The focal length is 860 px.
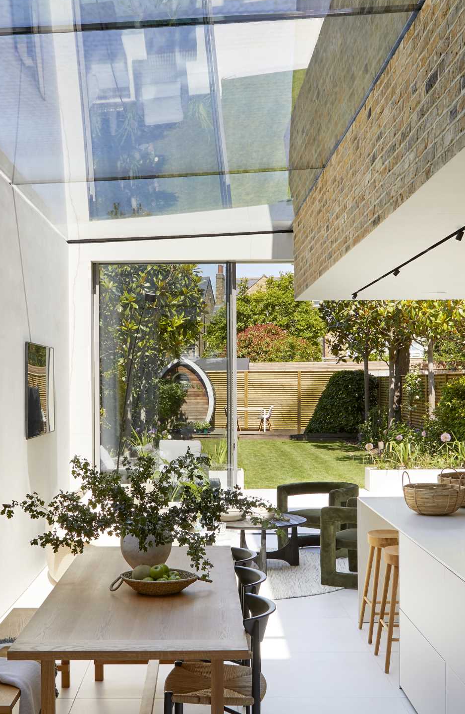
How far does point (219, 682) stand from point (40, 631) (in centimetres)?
70

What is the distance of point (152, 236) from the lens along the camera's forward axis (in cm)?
950

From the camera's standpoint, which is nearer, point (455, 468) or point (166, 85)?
point (166, 85)

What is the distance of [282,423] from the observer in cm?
1356

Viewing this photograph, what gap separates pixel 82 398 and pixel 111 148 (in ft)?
13.8

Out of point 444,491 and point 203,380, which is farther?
point 203,380

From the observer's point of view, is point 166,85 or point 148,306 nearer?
point 166,85

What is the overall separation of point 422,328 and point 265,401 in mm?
2671

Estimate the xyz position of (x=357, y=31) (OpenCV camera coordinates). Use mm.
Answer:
(566, -1485, 3950)

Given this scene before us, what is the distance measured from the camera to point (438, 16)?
3251 millimetres

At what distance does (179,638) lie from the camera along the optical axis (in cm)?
309

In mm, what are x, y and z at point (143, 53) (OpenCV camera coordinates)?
(-438, -1489, 4212)

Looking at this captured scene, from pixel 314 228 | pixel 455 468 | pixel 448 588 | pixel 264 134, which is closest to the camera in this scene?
pixel 448 588

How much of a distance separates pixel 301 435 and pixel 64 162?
8250 mm

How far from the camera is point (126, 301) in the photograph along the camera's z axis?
9.66m

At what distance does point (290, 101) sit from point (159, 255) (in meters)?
4.63

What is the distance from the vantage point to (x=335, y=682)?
4.57 m

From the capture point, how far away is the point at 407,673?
14.1 feet

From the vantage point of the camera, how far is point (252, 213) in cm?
881

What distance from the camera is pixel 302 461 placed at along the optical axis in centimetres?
1317

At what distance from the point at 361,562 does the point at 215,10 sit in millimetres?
3745

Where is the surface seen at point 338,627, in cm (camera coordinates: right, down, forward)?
(69, 177, 557)

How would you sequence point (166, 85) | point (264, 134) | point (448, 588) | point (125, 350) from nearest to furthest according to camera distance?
point (448, 588) < point (166, 85) < point (264, 134) < point (125, 350)
